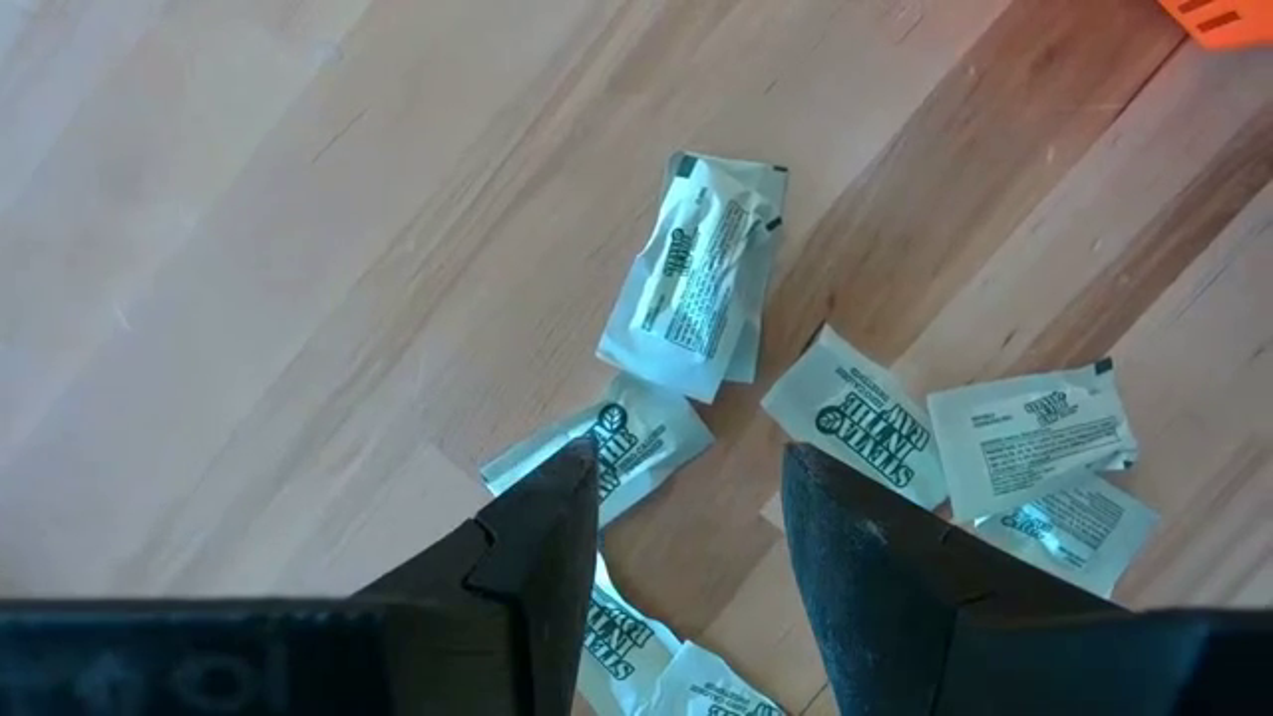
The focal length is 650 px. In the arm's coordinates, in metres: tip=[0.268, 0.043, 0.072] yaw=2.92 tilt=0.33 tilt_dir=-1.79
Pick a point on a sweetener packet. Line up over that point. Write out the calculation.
Sweetener packet: at (647, 430)
Going straight down, the gripper lands at: (678, 427)
Offset right in the image ≈ -0.009 m
Offset up in the image ≈ -0.001 m
Image right, in the arm's axes = (cos(yaw), sin(yaw)) = (cos(2.92), sin(2.92)) = (-0.976, 0.220)
Image up, in the arm's axes = (-sin(yaw), cos(yaw)) = (-0.220, -0.976)
Move = offset right × image right + offset up × image up = -0.009 × (-0.976, 0.220) + (-0.001) × (-0.220, -0.976) = (0.009, -0.001) m
Target = tip + move = (0.268, 0.043) + (0.009, -0.001) = (0.277, 0.042) m
Distance to move = √(0.009² + (-0.001)²) = 0.009 m
Lined up before moving (within 0.02 m)? 0.009 < 0.02, so yes
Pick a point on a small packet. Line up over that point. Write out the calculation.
Small packet: at (1031, 428)
Going straight down, the gripper lands at: (678, 427)
Offset right in the image ≈ 0.096 m
Offset up in the image ≈ 0.000 m
Image right, in the arm's axes = (cos(yaw), sin(yaw)) = (cos(2.92), sin(2.92)) = (-0.976, 0.220)
Image up, in the arm's axes = (-sin(yaw), cos(yaw)) = (-0.220, -0.976)
Move = offset right × image right + offset up × image up = 0.096 × (-0.976, 0.220) + 0.000 × (-0.220, -0.976) = (-0.094, 0.021) m
Target = tip + move = (0.268, 0.043) + (-0.094, 0.021) = (0.174, 0.064) m
Distance to move = √((-0.094)² + 0.021²) = 0.096 m
Lined up before moving (within 0.02 m)? 0.096 ≥ 0.02, so no
